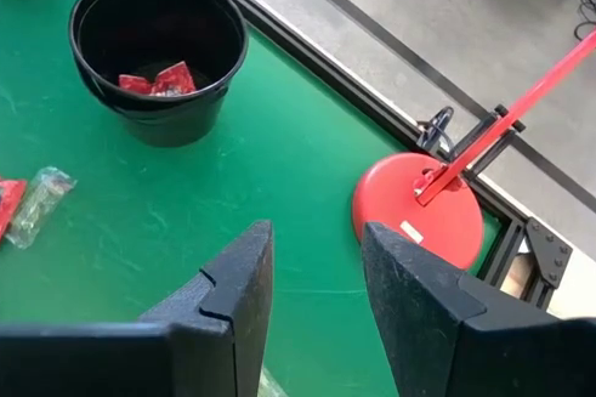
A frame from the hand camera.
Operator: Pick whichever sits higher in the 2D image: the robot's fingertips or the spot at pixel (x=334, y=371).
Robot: the robot's fingertips
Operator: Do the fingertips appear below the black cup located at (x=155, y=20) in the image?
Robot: yes
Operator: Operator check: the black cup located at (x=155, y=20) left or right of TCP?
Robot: left
